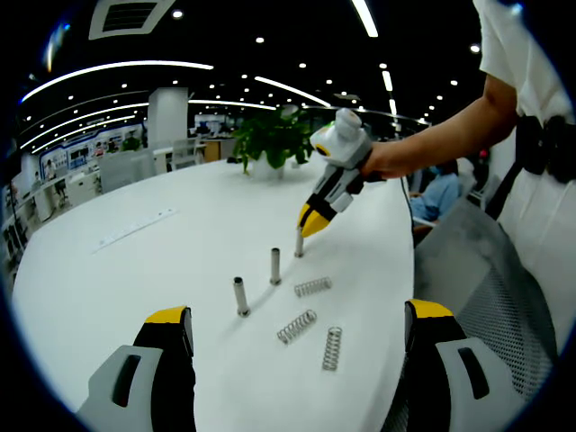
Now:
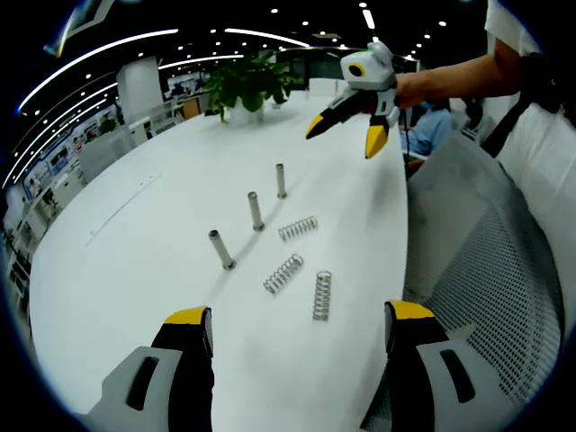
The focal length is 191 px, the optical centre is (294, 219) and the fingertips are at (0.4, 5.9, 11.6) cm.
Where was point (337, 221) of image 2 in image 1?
[349, 284]
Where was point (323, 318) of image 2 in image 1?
[332, 369]
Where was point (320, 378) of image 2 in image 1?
[325, 421]
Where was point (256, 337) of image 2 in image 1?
[266, 380]
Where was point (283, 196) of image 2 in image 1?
[300, 256]
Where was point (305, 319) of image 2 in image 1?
[315, 369]
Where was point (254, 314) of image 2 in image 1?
[265, 360]
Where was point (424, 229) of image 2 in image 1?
[425, 292]
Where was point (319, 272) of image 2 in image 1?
[331, 327]
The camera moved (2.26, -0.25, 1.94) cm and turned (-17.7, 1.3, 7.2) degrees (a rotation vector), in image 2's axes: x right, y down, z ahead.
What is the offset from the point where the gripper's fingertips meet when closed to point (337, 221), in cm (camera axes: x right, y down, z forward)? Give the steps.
Match in image 1: (349, 284)
Lens distortion: small
Corrected for the turn = (349, 284) rotated by (17.7, -1.3, -7.2) degrees = (345, 216)
Shift in x = 345 - 337 = 8 px, too small to triangulate
Estimated depth ≈ 27.3 cm
Right of the camera = (x - centre x) · depth / focal length = (337 - 294) · 27.3 / 191 = 6.1 cm
Down from the camera = (y - centre y) · depth / focal length = (221 - 219) · 27.3 / 191 = 0.3 cm
Offset = (right, down, depth) - fingertips = (6.1, 0.3, 27.3) - (0.4, 5.9, 11.6) = (5.7, -5.6, 15.7) cm
Would closing now pinch that exact spot? no
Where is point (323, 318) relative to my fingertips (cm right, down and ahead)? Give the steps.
Match in image 1: (332, 369)
Lens distortion: too large to triangulate
Estimated depth ≈ 17.4 cm
Right of the camera ≈ 2.9 cm
Down from the camera ≈ 10.0 cm
Offset = (right, down, depth) - fingertips = (2.9, 10.0, 17.4) - (0.4, 5.9, 11.6) = (2.5, 4.1, 5.8) cm
Would closing now pinch that exact spot? no
